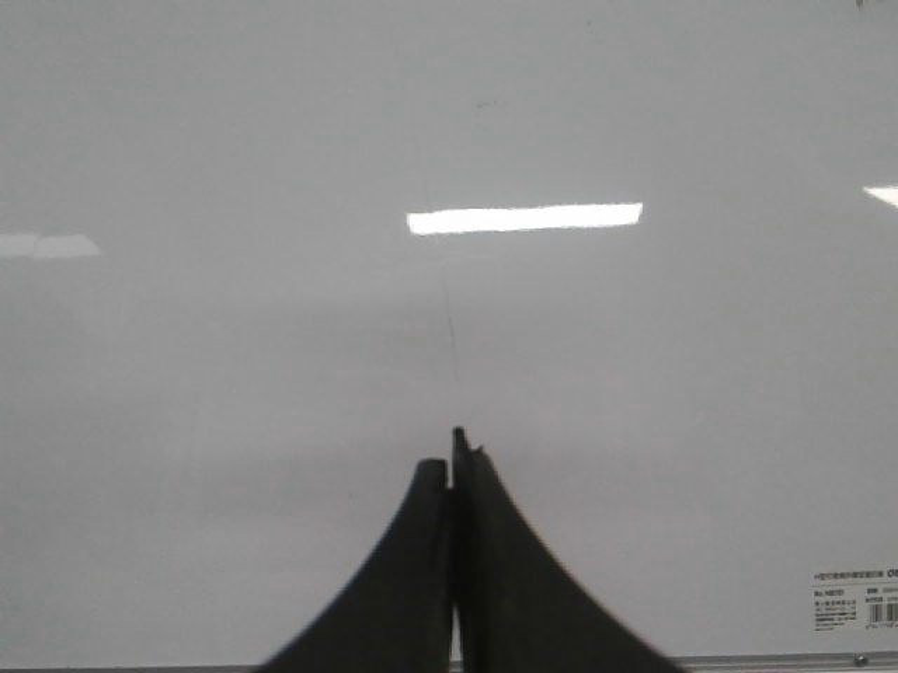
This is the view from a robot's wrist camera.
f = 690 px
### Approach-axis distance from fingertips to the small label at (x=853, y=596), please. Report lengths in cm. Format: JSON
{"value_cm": 14.2}

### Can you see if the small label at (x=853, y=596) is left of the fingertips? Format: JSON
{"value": false}

